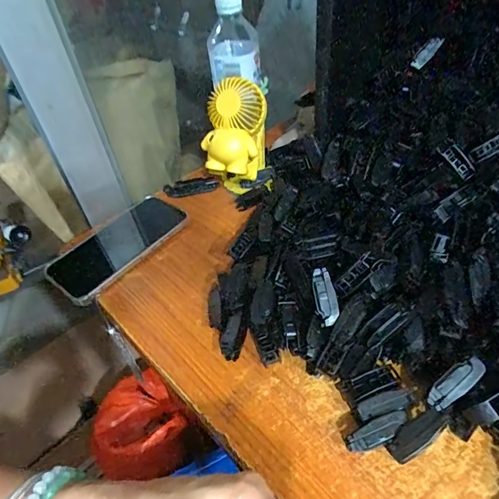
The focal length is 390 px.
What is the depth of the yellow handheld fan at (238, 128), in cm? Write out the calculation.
Opposite edges: (235, 76), (231, 192)
True size ~ 14.4 cm
Size in the image = sqrt((235 - 231)**2 + (192 - 76)**2) = 116 px
Distance from the camera = focal length * true size / size in the image = 390 * 14.4 / 116 = 48.4 cm
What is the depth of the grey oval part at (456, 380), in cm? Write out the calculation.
Opposite edges: (429, 407), (481, 361)
True size ~ 5.1 cm
Size in the image = sqrt((481 - 429)**2 + (407 - 361)**2) = 69 px
Distance from the camera = focal length * true size / size in the image = 390 * 5.1 / 69 = 28.8 cm
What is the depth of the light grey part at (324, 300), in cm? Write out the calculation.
Opposite edges: (319, 268), (331, 326)
True size ~ 5.0 cm
Size in the image = sqrt((331 - 319)**2 + (326 - 268)**2) = 59 px
Distance from the camera = focal length * true size / size in the image = 390 * 5.0 / 59 = 33.1 cm
